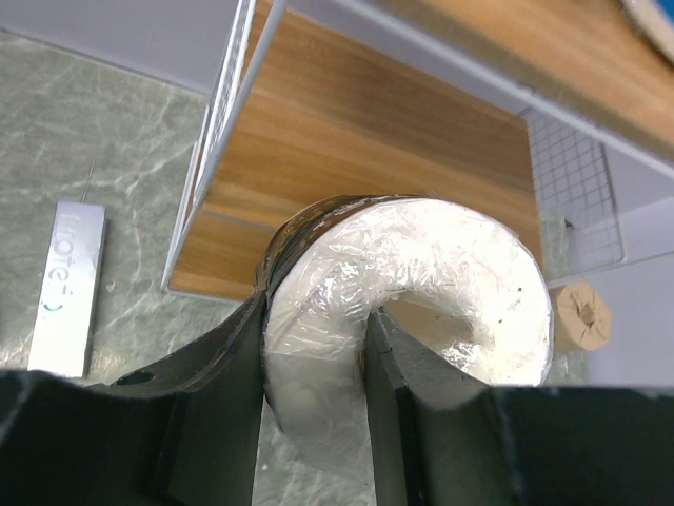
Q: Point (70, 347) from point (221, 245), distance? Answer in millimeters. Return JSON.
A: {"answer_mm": 185}
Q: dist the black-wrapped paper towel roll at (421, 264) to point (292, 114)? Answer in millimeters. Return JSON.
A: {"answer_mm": 202}
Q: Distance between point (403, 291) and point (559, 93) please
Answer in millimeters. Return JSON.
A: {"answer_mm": 97}
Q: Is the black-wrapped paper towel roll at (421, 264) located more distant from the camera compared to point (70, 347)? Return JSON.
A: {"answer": false}
